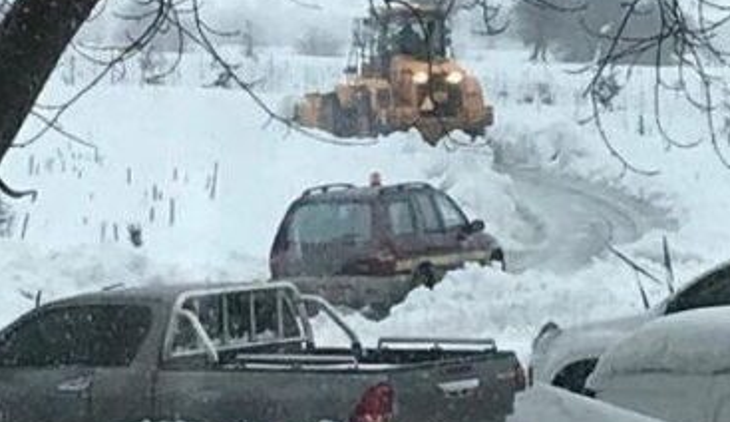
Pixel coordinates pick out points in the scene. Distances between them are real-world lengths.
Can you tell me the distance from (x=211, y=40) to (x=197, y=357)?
14.6 ft

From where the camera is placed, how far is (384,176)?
2680 centimetres

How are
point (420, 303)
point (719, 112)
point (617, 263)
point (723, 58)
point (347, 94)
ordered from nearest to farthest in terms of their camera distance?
point (723, 58)
point (719, 112)
point (420, 303)
point (617, 263)
point (347, 94)

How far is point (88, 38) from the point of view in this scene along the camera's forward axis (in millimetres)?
6921

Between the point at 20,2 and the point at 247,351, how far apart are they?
7.96m

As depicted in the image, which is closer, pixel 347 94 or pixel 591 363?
pixel 591 363

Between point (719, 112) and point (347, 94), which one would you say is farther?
point (347, 94)

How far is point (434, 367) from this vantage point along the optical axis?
1038 cm

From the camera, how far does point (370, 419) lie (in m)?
9.97

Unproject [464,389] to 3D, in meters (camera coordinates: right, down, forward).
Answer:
(0.54, 0.96, 10.40)

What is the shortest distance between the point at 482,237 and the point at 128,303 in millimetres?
11138

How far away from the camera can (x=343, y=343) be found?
13962 mm

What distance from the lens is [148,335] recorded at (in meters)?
11.2

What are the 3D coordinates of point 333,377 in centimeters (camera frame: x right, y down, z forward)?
(-17, 88, 1018)

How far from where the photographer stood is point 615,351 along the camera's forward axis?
7.40 m

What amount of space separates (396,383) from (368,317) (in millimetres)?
9835

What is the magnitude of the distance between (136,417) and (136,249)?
14.4 m

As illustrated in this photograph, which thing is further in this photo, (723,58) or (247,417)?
(247,417)

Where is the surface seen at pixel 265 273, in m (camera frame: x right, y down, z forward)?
(-1.16, 0.73, 22.56)

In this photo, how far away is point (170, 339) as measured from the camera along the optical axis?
11152mm

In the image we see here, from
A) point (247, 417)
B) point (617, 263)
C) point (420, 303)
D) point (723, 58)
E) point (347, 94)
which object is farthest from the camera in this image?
point (347, 94)

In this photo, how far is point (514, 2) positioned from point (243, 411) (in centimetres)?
389

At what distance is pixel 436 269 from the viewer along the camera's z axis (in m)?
21.2
